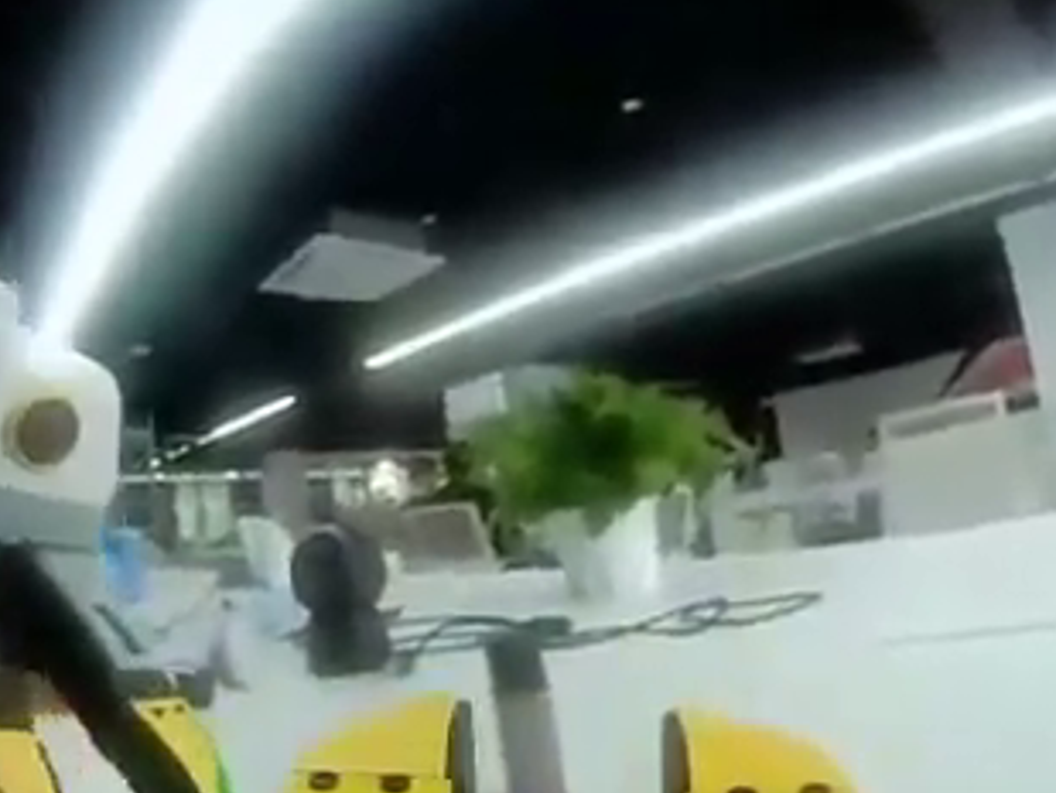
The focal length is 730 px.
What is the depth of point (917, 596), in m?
0.57
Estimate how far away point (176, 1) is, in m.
1.95
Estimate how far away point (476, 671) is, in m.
0.56
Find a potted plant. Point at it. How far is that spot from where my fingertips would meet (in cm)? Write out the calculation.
Where the fingertips would meet: at (661, 660), depth: about 12.8 cm
Potted plant: at (575, 463), depth: about 92.0 cm
Ahead = object depth - fingertip depth = 92.0 - 12.8 = 79.2 cm
Right of the fingertips: about -4.3 cm
Down from the fingertips: about 7.0 cm
Straight-line distance = sqrt(ahead^2 + right^2 + down^2) = sqrt(79.2^2 + (-4.3)^2 + 7.0^2) = 79.6 cm
